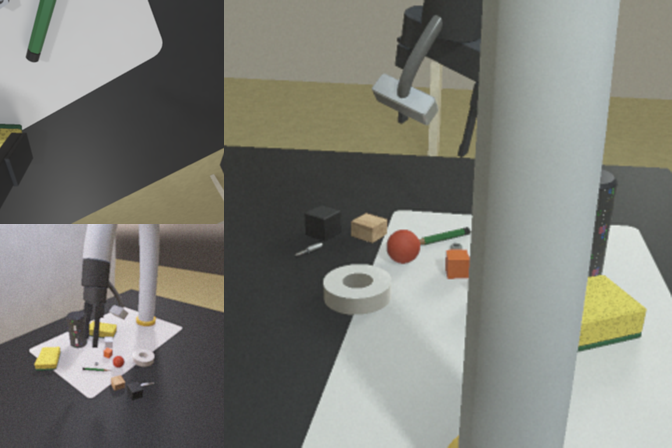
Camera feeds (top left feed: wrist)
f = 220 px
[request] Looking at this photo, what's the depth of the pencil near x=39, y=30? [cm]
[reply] 16.8cm
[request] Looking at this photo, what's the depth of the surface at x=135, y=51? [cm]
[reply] 20.8cm
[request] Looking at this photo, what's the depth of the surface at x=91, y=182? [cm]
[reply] 35.7cm
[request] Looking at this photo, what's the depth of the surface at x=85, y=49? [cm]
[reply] 19.7cm
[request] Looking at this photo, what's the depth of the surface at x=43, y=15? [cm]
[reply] 16.2cm
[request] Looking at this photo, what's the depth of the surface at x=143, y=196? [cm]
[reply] 225.7cm
